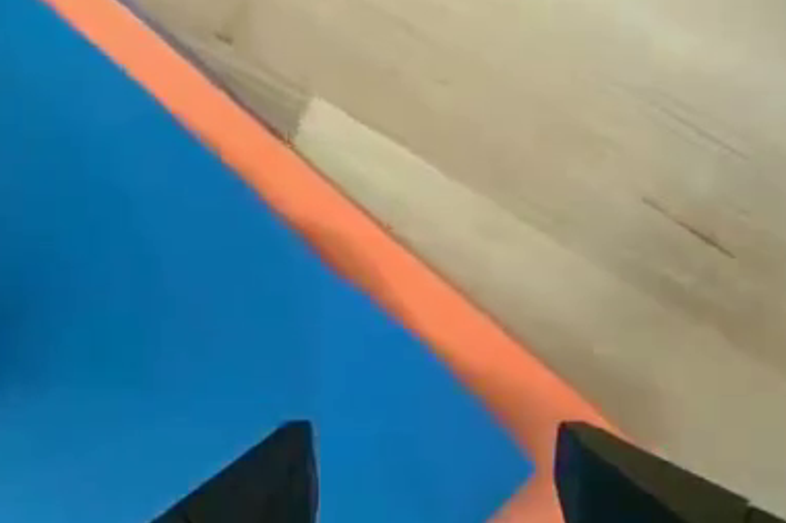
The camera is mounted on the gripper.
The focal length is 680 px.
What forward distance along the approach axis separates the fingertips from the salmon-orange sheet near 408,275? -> 4.3cm
